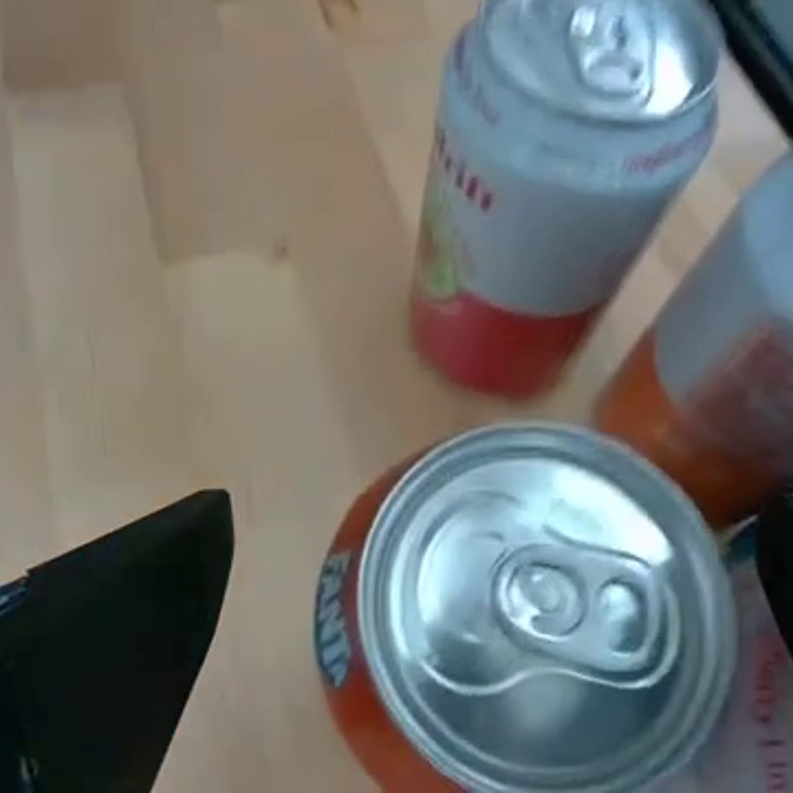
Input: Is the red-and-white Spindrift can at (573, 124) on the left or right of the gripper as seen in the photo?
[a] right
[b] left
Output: [a]
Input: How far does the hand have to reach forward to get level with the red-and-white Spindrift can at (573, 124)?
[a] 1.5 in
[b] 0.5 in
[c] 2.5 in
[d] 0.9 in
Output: [c]
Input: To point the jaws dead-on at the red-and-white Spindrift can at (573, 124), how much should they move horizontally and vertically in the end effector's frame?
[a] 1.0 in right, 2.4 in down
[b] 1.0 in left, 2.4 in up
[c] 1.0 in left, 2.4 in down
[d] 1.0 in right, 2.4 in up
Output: [d]
